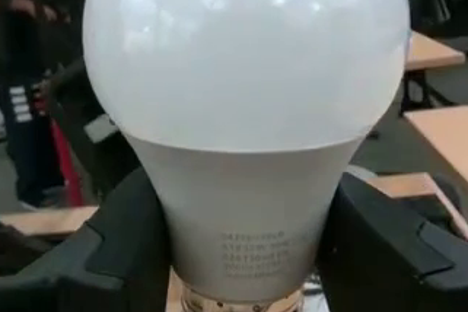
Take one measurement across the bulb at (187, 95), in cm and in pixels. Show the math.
Physical span ≈ 4.8 cm
Edges: (85, 56), (349, 157)
Span in pixels = √((349 - 85)² + (157 - 56)²) = 283 px
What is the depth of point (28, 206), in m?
2.563
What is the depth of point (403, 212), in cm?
8.3
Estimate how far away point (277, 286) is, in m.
0.089
